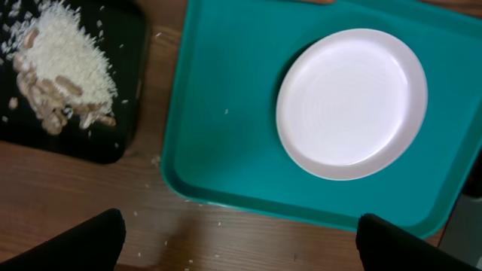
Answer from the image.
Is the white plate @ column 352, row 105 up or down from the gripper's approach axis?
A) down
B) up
A
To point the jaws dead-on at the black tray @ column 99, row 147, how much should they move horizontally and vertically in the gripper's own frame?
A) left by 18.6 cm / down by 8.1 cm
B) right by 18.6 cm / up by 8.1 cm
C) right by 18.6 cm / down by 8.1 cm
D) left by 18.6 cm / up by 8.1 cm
A
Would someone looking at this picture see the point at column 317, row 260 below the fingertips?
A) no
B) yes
B
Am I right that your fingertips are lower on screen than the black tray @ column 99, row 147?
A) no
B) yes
B
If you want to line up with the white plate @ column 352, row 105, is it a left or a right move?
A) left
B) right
B
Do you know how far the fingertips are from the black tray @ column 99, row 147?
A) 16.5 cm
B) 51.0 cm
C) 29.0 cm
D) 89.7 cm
C
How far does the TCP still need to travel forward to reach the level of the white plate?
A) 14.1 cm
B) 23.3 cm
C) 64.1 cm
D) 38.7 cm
B
